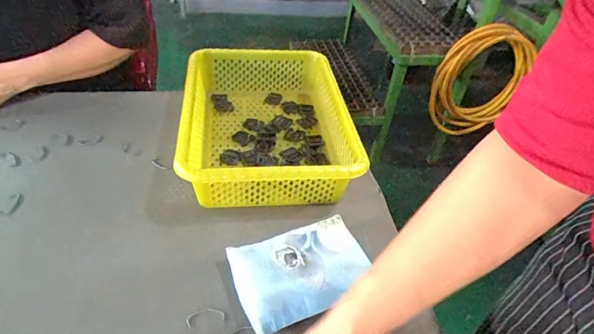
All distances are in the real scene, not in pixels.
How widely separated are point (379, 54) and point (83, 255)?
1.597m

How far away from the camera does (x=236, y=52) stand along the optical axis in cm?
74.1

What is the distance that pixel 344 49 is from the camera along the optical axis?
1.755 m

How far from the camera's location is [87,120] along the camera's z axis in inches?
25.99

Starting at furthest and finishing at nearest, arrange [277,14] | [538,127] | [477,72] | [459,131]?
[277,14] > [477,72] > [459,131] > [538,127]

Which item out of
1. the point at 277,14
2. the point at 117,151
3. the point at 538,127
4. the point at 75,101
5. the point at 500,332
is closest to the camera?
the point at 538,127

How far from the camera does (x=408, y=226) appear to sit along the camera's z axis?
0.324 metres

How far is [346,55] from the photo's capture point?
5.729 feet

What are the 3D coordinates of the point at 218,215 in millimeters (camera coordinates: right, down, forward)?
(-110, 68, 555)

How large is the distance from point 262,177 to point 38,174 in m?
0.342

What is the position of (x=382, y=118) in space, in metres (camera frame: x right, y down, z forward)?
(0.314, -0.179, 1.454)

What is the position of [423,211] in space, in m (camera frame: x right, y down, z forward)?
(0.104, 0.037, 0.325)

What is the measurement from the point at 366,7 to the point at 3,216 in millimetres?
1473

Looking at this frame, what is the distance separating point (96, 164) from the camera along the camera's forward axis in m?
0.610

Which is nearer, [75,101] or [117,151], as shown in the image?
[117,151]

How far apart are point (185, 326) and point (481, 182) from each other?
0.331 meters

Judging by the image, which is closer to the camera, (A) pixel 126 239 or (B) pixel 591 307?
(B) pixel 591 307

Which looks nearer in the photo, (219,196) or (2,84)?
(219,196)

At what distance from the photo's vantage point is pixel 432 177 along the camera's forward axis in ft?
5.497

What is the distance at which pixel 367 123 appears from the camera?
1.450 m

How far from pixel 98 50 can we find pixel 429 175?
4.407 ft

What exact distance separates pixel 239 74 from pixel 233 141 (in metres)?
0.170

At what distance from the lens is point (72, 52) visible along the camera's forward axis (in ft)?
2.350
